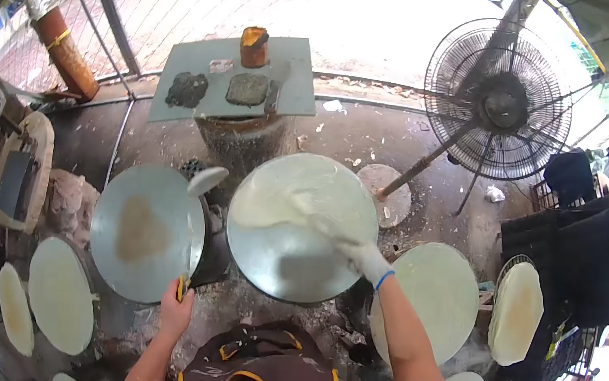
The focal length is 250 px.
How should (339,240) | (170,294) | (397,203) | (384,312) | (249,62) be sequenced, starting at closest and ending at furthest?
1. (170,294)
2. (384,312)
3. (339,240)
4. (249,62)
5. (397,203)

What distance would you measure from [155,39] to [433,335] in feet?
8.99

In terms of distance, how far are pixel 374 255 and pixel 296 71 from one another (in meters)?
0.56

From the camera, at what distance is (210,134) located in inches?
27.82

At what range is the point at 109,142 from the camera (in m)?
1.50

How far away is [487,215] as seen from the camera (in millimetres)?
1729

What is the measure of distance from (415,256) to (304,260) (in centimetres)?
31.2

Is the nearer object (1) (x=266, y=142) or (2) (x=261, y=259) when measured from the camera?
(2) (x=261, y=259)

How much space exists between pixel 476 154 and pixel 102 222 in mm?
1170

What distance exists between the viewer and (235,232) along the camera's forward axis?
61.0 centimetres

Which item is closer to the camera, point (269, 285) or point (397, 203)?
point (269, 285)

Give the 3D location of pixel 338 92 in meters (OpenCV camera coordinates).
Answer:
(0.269, -0.772, 1.854)

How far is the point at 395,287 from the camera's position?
0.47m

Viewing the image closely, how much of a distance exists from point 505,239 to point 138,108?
311.3 cm

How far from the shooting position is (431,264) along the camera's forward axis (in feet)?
2.02

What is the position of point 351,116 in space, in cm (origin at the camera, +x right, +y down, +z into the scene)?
(34.9, -54.7, 177.3)

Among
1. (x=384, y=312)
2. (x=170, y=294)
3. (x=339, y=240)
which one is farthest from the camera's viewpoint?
(x=339, y=240)

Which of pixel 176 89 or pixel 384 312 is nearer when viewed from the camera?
pixel 384 312

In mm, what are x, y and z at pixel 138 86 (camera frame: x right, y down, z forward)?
(-1497, -923, 1738)

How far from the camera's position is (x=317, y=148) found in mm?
1644

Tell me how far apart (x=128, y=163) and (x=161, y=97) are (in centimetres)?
117.2

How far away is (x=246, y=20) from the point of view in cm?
156.2

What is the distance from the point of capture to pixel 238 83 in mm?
631
